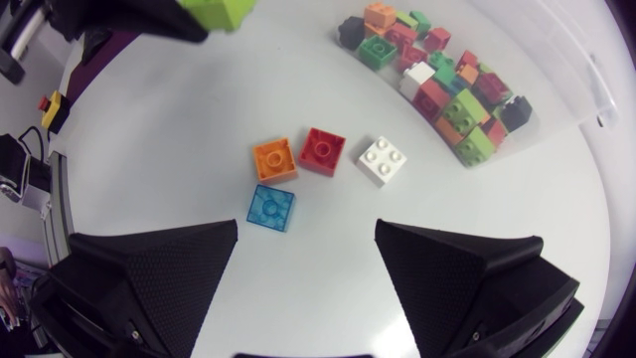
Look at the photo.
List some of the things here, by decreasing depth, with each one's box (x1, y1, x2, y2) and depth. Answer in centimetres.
black toy brick: [338, 16, 365, 51]; 21.3 cm
red toy brick: [298, 128, 346, 177]; 19.9 cm
orange toy brick: [252, 138, 298, 185]; 19.6 cm
white toy brick: [399, 62, 435, 101]; 19.1 cm
red toy brick: [413, 79, 451, 123]; 18.9 cm
white toy brick: [357, 136, 407, 187]; 18.5 cm
blue transparent toy brick: [246, 185, 295, 232]; 17.7 cm
red toy brick: [398, 46, 428, 73]; 17.2 cm
red toy brick: [385, 23, 418, 52]; 16.3 cm
orange toy brick: [364, 2, 397, 29]; 16.2 cm
red toy brick: [423, 28, 451, 53]; 13.1 cm
red toy brick: [455, 51, 479, 71]; 11.9 cm
red toy brick: [475, 73, 509, 104]; 11.6 cm

